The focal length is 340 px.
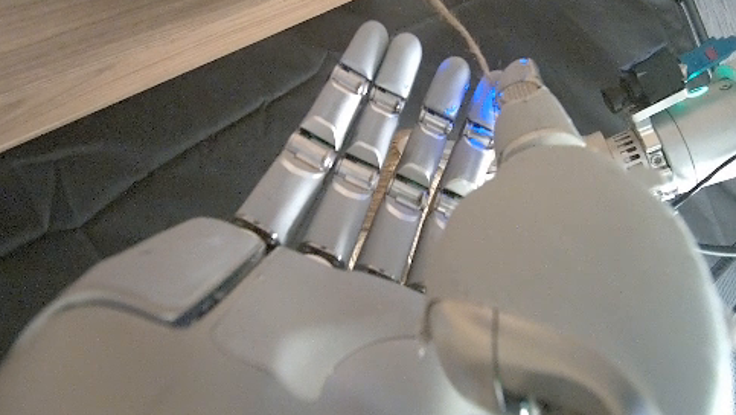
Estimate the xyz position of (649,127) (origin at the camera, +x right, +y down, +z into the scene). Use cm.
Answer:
(18.6, -4.9, 20.7)

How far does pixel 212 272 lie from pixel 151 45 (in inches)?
16.19

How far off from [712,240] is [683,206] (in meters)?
0.113

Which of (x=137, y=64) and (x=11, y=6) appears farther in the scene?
(x=137, y=64)

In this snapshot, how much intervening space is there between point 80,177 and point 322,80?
0.332 m

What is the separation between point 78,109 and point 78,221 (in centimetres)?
13.0

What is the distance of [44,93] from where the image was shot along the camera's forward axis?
1.206 ft

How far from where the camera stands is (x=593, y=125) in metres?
0.662

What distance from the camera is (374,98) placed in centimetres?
11.5

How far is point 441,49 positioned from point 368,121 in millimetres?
548

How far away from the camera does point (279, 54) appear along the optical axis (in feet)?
1.675

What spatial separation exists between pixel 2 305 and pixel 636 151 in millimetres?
673

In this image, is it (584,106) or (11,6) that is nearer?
(11,6)

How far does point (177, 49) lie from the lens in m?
0.414

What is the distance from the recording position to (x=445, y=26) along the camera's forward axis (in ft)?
1.967

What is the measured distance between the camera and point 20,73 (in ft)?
1.057

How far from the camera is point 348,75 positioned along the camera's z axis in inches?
4.47

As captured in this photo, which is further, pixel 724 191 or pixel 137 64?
pixel 724 191

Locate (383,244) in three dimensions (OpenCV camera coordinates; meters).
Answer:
(0.005, 0.011, 0.109)

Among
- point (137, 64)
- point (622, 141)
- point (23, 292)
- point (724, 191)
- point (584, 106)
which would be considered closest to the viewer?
point (622, 141)

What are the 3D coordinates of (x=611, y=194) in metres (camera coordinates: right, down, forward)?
(0.044, -0.002, 0.057)

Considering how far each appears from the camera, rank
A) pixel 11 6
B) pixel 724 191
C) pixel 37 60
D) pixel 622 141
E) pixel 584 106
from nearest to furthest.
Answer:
pixel 622 141 < pixel 11 6 < pixel 37 60 < pixel 584 106 < pixel 724 191

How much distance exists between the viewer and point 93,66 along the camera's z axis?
0.365 m
